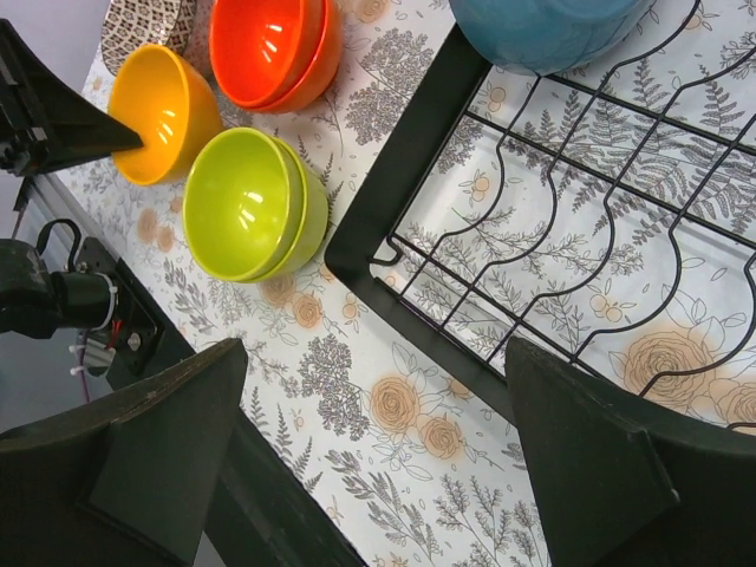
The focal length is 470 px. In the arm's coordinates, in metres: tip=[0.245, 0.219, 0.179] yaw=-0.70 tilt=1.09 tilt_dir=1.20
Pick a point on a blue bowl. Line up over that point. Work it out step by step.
Blue bowl: at (526, 36)
Spot straight below the gripper: (518, 346)
Offset right in the image ≈ 0.032 m
Offset up in the image ≈ 0.148 m
Image right, in the arm's axes = (cos(yaw), sin(yaw)) = (cos(-0.70), sin(-0.70)) = (0.765, -0.644)
Image up, in the arm's axes = (-sin(yaw), cos(yaw)) = (0.644, 0.765)
Move = offset right * image right + offset up * image up = 0.032 * (0.765, -0.644) + 0.148 * (0.644, 0.765) = (0.120, 0.093) m
New position = tip + move = (0.245, 0.219) + (0.120, 0.093) = (0.365, 0.312) m
Distance to move = sqrt(0.120^2 + 0.093^2) = 0.152 m
Lined up to begin with (within 0.02 m)? 0.152 >= 0.02, so no
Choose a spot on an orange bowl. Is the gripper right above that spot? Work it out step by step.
Orange bowl: at (264, 40)
Spot straight below the gripper: (518, 346)
Offset right in the image ≈ -0.178 m
Offset up in the image ≈ 0.242 m
Image right, in the arm's axes = (cos(yaw), sin(yaw)) = (cos(-0.70), sin(-0.70)) = (0.765, -0.644)
Image up, in the arm's axes = (-sin(yaw), cos(yaw)) = (0.644, 0.765)
Move = offset right * image right + offset up * image up = -0.178 * (0.765, -0.644) + 0.242 * (0.644, 0.765) = (0.020, 0.300) m
New position = tip + move = (0.245, 0.219) + (0.020, 0.300) = (0.265, 0.519) m
Distance to move = sqrt(0.020^2 + 0.300^2) = 0.301 m
Lined up (within 0.02 m)? 0.301 >= 0.02, so no
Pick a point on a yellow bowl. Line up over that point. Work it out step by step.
Yellow bowl: at (161, 97)
Spot straight below the gripper: (518, 346)
Offset right in the image ≈ -0.284 m
Offset up in the image ≈ 0.217 m
Image right, in the arm's axes = (cos(yaw), sin(yaw)) = (cos(-0.70), sin(-0.70)) = (0.765, -0.644)
Image up, in the arm's axes = (-sin(yaw), cos(yaw)) = (0.644, 0.765)
Move = offset right * image right + offset up * image up = -0.284 * (0.765, -0.644) + 0.217 * (0.644, 0.765) = (-0.078, 0.349) m
New position = tip + move = (0.245, 0.219) + (-0.078, 0.349) = (0.167, 0.568) m
Distance to move = sqrt((-0.078)^2 + 0.349^2) = 0.358 m
Lined up to begin with (within 0.02 m)? 0.358 >= 0.02, so no
